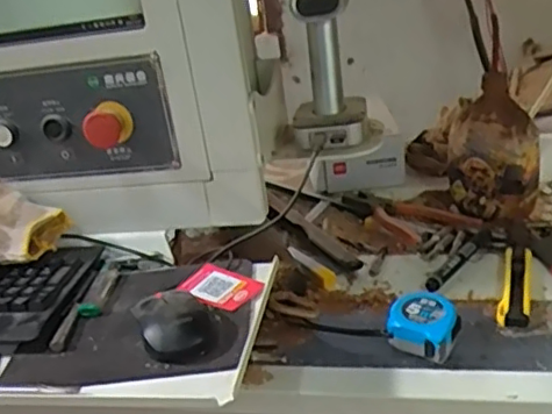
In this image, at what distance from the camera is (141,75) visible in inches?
26.25

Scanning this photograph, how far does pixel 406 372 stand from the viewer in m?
0.670

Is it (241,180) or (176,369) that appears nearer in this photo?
(176,369)

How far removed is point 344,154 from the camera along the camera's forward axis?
721mm

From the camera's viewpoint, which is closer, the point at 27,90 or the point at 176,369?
the point at 176,369

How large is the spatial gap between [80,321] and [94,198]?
170 millimetres

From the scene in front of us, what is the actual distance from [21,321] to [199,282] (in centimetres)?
17.5

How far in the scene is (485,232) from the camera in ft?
2.858

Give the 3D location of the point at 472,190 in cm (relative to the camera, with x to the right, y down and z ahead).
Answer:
(26.6, -2.3, 91.9)

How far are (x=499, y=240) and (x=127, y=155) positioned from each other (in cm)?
47.1

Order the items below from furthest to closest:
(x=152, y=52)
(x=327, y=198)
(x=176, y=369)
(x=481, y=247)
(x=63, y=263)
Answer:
1. (x=327, y=198)
2. (x=481, y=247)
3. (x=63, y=263)
4. (x=152, y=52)
5. (x=176, y=369)

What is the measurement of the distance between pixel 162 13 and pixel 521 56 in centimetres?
200.4

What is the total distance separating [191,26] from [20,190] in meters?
0.292

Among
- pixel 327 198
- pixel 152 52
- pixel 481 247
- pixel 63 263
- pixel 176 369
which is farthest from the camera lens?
pixel 327 198

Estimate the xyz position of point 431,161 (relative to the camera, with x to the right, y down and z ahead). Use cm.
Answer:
(24.0, -7.1, 104.1)

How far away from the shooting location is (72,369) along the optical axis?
580 mm

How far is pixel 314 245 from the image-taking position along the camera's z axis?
868 mm

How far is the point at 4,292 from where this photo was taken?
0.663 metres

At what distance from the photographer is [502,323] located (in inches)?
28.00

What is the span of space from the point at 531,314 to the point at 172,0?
49.0 centimetres

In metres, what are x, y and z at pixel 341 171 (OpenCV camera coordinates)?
(0.098, -0.053, 1.010)

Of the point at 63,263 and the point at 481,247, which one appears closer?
the point at 63,263

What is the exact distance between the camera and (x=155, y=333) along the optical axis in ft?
1.899
